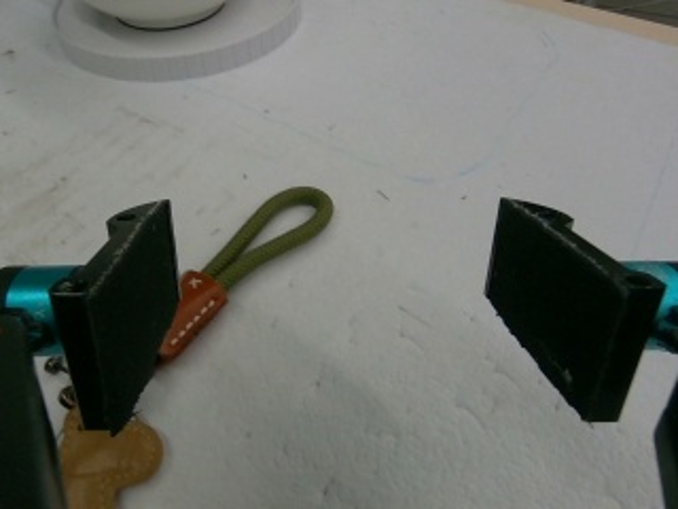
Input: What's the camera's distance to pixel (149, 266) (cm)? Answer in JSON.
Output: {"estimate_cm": 9.3}
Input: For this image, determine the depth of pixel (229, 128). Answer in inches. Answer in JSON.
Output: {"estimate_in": 9.4}
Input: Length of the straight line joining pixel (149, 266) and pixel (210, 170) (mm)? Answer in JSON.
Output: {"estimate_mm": 133}
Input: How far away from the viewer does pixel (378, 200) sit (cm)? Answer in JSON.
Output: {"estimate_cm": 20.9}
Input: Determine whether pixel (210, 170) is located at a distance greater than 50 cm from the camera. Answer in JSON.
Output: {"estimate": false}
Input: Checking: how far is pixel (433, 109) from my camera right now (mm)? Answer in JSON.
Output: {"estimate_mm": 252}
